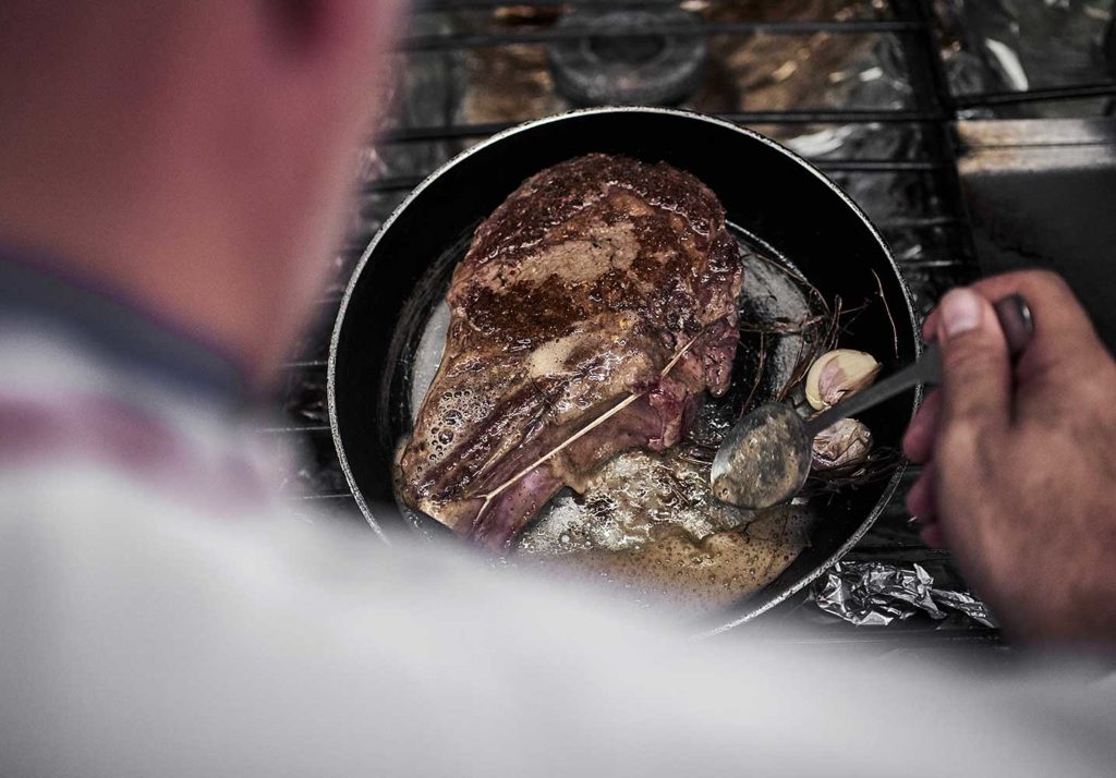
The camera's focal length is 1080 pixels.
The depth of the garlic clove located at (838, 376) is 0.506 meters.
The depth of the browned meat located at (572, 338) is 0.485 meters.
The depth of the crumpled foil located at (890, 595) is 0.529 meters.
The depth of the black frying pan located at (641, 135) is 0.550 meters.
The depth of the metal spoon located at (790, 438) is 0.472 meters.
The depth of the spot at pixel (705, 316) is 0.504 meters.
